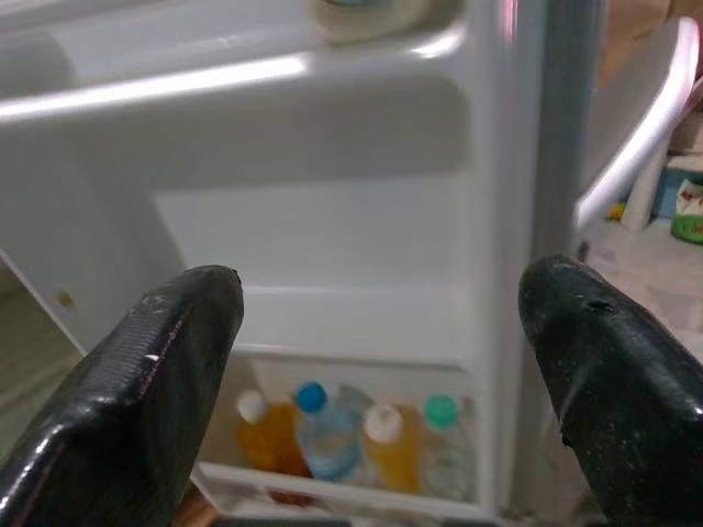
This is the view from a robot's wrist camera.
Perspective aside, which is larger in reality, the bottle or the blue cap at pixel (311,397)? the bottle
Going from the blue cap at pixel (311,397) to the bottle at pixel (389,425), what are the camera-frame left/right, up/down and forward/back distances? 85 millimetres right, 32 millimetres down and 5 millimetres forward
